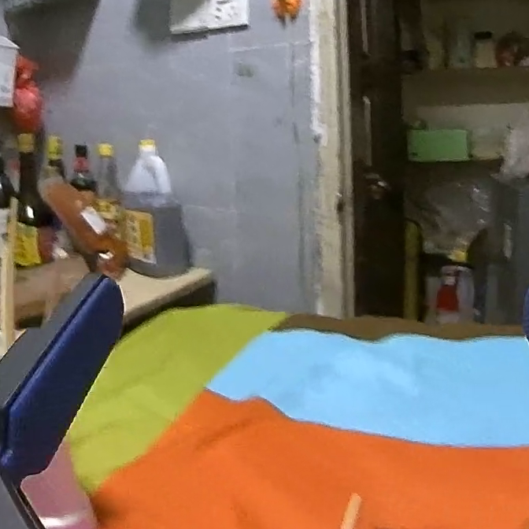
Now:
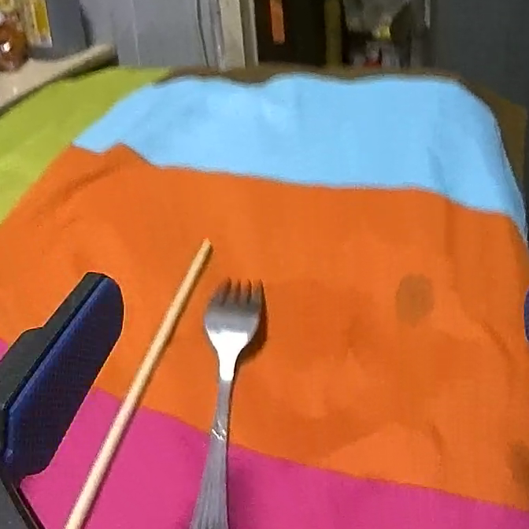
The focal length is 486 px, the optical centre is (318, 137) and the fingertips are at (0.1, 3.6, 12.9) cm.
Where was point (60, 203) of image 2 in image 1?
[205, 448]
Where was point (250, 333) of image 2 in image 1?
out of view
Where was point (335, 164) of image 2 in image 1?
[457, 425]
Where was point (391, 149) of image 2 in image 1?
[503, 409]
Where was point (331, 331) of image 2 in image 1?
out of view
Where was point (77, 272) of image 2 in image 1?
[237, 518]
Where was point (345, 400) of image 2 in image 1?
out of view
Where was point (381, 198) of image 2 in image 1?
[499, 456]
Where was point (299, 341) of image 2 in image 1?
out of view
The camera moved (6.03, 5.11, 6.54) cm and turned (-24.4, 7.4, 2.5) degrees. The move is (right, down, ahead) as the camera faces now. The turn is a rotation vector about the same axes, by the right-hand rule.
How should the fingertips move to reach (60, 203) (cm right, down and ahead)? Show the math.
Match in image 1: (205, 448)
Lens distortion: too large to triangulate
Depth ≈ 31.3 cm
Right of the camera ≈ -18.6 cm
Down from the camera ≈ 4.8 cm
Offset = (right, down, depth) − fingertips = (-18.6, 4.8, 31.3) − (0.1, 3.6, 12.9) = (-18.7, 1.2, 18.4) cm
Between the fingers? no
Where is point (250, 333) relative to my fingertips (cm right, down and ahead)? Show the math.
Match in image 1: out of view, so can't triangulate
Depth ≈ 20.3 cm
Right of the camera ≈ -3.0 cm
Down from the camera ≈ 8.8 cm
Offset = (right, down, depth) − fingertips = (-3.0, 8.8, 20.3) − (0.1, 3.6, 12.9) = (-3.1, 5.2, 7.4) cm
Between the fingers? no
